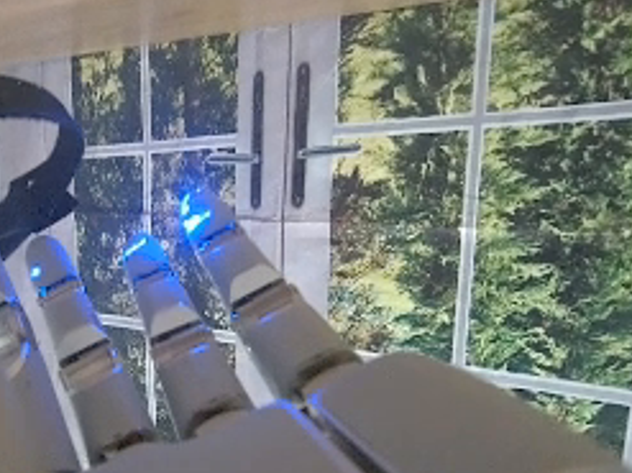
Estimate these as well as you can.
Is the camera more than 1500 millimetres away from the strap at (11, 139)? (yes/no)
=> no
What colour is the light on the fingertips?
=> The light on the fingertips is bright blue.
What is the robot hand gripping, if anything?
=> Nothing that can be seen
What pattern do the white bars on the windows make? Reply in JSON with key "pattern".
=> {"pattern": "grid"}
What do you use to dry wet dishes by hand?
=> A tea towel
